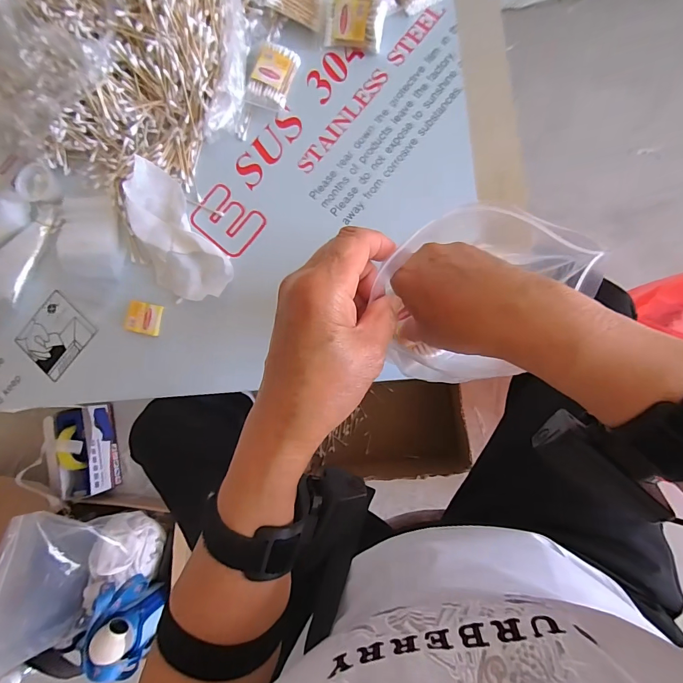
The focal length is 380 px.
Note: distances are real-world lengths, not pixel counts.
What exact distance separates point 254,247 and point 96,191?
0.230m

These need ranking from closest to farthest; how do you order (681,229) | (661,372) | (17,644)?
(661,372)
(17,644)
(681,229)

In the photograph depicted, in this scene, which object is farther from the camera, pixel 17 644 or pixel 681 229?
pixel 681 229

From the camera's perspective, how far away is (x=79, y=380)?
512mm

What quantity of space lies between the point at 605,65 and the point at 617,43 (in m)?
0.064

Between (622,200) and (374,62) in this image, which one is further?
(622,200)

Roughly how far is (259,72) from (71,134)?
260 mm

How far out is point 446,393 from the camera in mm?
867

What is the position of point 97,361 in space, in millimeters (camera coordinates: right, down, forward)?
(-326, 27, 507)

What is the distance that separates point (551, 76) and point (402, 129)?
673 mm

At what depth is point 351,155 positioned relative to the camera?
489mm

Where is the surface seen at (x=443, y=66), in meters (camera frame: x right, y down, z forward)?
(0.131, -0.353, 0.486)

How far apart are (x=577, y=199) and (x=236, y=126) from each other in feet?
2.615

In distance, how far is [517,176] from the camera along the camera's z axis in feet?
1.518

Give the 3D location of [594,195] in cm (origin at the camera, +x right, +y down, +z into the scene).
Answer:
(59.9, -34.6, 89.5)

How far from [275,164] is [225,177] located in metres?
0.068

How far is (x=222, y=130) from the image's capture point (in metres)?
0.488

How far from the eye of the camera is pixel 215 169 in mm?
509

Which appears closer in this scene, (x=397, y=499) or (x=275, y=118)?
(x=275, y=118)

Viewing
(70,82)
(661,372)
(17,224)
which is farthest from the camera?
(17,224)

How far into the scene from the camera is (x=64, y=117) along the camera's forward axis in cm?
47.9

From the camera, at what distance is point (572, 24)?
0.891 m

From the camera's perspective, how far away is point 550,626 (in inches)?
6.75
